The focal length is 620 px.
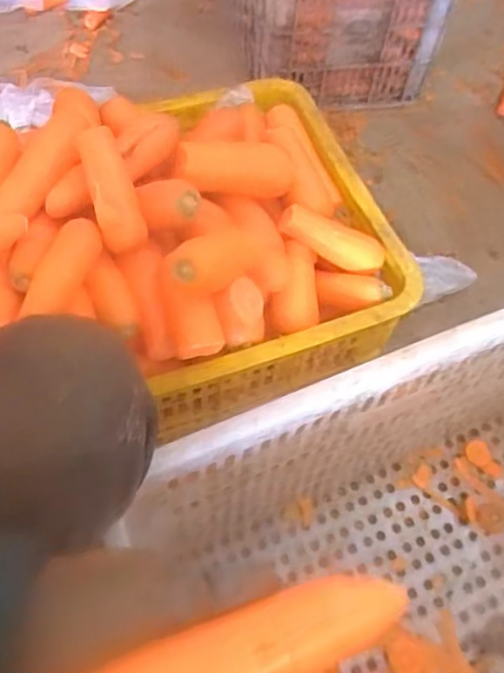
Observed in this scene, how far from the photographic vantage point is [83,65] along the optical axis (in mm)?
1300

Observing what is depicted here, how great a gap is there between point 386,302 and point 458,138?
2.569ft

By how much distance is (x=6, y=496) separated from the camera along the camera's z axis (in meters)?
0.369

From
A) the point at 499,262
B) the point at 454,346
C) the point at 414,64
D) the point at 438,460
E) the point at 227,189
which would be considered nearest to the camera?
the point at 454,346

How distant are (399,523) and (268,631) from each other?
23.32 inches

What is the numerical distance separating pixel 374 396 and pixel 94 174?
0.329 m

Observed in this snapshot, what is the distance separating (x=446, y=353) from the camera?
0.589 m

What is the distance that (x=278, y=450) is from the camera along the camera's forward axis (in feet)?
2.006

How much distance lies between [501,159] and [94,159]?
0.995m

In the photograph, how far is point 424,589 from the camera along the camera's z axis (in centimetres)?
78.6

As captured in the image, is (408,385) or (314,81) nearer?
(408,385)

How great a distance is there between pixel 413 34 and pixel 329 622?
1.172 metres

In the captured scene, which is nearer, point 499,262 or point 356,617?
point 356,617

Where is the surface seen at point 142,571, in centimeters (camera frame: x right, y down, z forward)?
(-5.0, 10.5, 28.2)

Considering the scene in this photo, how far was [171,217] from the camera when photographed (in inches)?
22.35

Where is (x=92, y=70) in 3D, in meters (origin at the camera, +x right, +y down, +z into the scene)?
(-0.353, -0.589, 1.304)

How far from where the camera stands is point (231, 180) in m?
0.643

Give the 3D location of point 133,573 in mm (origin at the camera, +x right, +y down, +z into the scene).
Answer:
(-53, 105, 281)

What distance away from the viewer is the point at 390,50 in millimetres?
1185

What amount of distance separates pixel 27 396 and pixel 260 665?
0.209m

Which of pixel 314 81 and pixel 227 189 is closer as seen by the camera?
pixel 227 189

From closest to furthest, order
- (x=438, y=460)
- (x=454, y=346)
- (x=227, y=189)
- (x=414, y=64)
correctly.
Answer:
(x=454, y=346) < (x=227, y=189) < (x=438, y=460) < (x=414, y=64)

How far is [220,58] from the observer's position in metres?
1.404
